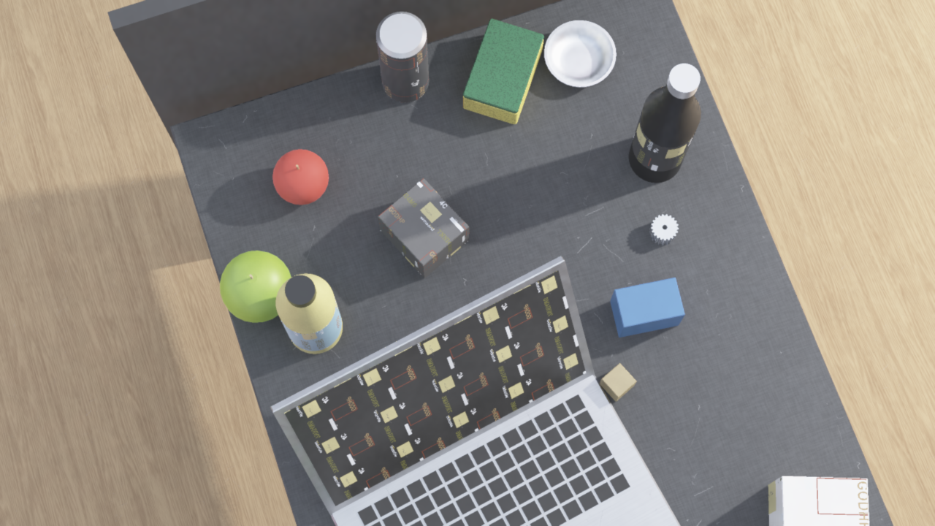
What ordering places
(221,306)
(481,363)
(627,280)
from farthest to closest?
(221,306) > (627,280) > (481,363)

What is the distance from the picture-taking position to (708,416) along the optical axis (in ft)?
5.296

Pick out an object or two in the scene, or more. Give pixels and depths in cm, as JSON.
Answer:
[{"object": "gear", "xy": [663, 229], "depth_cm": 164.9}, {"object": "sponge", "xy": [502, 71], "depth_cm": 167.5}]

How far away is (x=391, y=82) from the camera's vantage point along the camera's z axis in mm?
1656

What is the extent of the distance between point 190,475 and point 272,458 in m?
0.122

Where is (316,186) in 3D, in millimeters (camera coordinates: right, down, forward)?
(-163, -82, 1635)

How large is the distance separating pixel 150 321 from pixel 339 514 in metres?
0.793

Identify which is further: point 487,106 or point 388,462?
point 487,106

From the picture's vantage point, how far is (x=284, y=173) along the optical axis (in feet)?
5.347

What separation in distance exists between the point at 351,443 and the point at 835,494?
0.487 m

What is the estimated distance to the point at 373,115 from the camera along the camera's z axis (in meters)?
1.704

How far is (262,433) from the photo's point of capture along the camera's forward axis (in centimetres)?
222.3

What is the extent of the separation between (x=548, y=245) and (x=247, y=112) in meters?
0.370

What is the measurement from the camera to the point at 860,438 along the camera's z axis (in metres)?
2.224

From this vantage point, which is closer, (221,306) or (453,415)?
(453,415)

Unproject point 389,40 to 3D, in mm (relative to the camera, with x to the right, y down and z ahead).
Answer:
(-81, -232, 1583)

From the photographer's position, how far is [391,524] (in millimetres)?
1570

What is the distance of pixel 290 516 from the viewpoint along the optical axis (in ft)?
7.189
